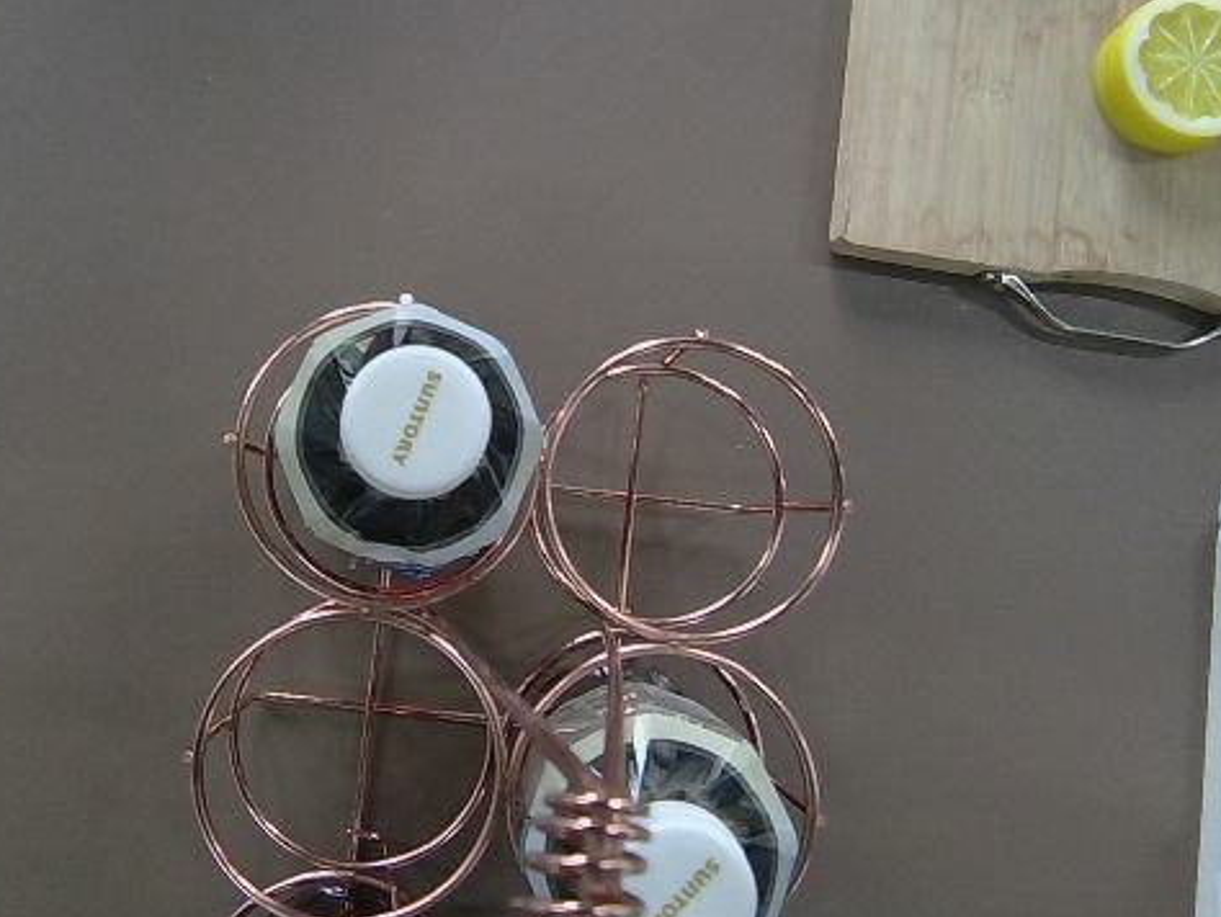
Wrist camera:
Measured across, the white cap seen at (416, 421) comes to 3.4 cm.
